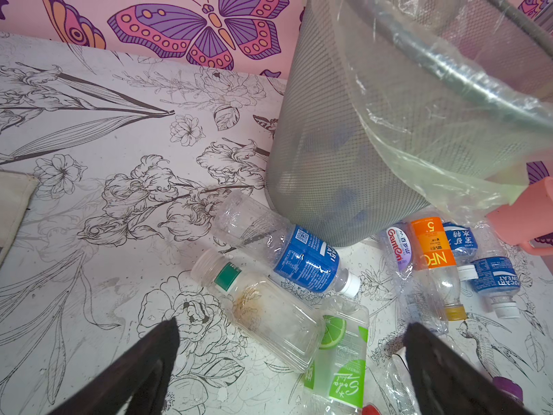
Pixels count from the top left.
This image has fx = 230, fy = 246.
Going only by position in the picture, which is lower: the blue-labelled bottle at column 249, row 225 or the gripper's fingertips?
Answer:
The gripper's fingertips
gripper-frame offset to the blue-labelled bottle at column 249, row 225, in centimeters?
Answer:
Left 6.5 cm, down 9.8 cm and forward 23.7 cm
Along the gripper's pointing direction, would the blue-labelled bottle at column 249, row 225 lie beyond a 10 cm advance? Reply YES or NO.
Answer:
YES
